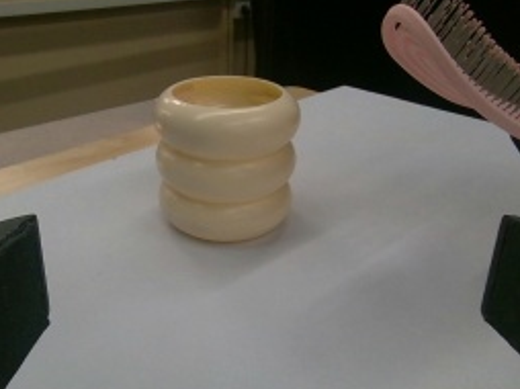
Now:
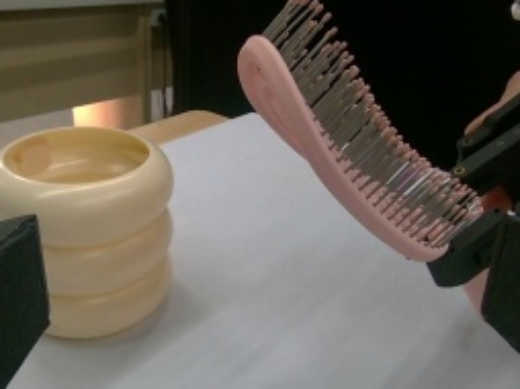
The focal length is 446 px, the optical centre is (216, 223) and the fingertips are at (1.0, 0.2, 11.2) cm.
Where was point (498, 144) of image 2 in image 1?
out of view
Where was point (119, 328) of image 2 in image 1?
[250, 235]
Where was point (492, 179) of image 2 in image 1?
out of view
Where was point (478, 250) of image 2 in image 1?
out of view
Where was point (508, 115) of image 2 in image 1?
out of view
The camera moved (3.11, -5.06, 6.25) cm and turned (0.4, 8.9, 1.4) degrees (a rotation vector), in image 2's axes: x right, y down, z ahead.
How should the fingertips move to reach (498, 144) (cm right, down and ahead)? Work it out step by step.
Match in image 1: out of view, so can't triangulate
Depth ≈ 22.6 cm
Right of the camera = (x - centre x) * depth / focal length = (498 - 216) * 22.6 / 446 = 14.3 cm
Down from the camera = (y - centre y) * depth / focal length = (144 - 223) * 22.6 / 446 = -4.0 cm
From the fingertips = (right, down, depth) - fingertips = (14.3, -4.0, 22.6) - (1.0, 0.2, 11.2) = (13.3, -4.2, 11.4) cm
Between the fingers? no
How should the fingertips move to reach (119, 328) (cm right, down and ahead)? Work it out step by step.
Match in image 1: (250, 235)
Lens distortion: small
Without the rotation = (250, 235) rotated by (-0.4, -8.9, -1.4) degrees = (181, 238)
Parallax in y = 238 - 328 = -90 px
Pixels from centre = 238 - 223 = 15 px
Depth = (focal length * move down - pixels from centre * move ahead) / parallax = (446 * (-5.06) - 15 * 6.25) / (-90) = (-2256.76 - 93.75) / (-90) = -2350.51 / (-90) = 26.1 cm
Right of the camera = (x - centre x) * depth / focal length = (119 - 216) * 26.1 / 446 = -5.7 cm
Down from the camera = (y - centre y) * depth / focal length = (328 - 223) * 26.1 / 446 = 6.1 cm
From the fingertips = (right, down, depth) - fingertips = (-5.7, 6.1, 26.1) - (1.0, 0.2, 11.2) = (-6.7, 5.9, 14.9) cm
Between the fingers? no
